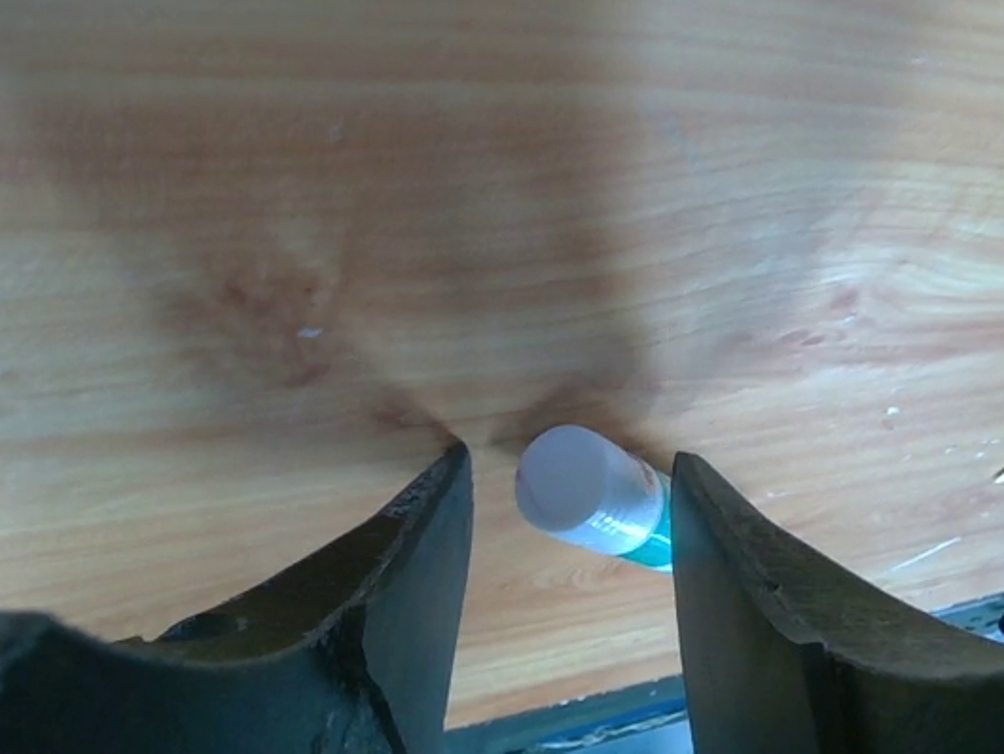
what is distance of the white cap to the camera Its depth is about 14.5 cm.
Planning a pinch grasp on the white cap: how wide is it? Just about 1.9 cm.
